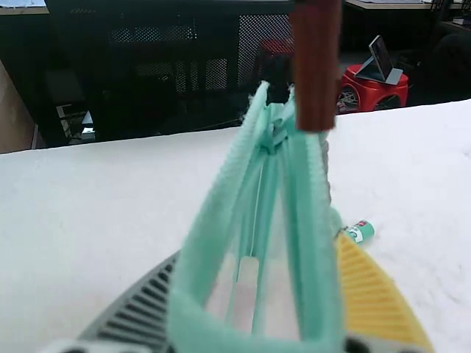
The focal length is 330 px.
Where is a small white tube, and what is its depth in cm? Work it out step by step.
Pixel: (358, 232)
Edge pixels: (356, 223), (365, 240)
Apparent size = sqrt((365 - 356)^2 + (240 - 223)^2) = 19 px
Physical size: about 2.1 cm
Depth = focal length * physical size / apparent size = 330 * 2.1 / 19 = 36.5 cm
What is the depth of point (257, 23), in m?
0.563
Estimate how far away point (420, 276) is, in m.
0.321
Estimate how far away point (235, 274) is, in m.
0.312
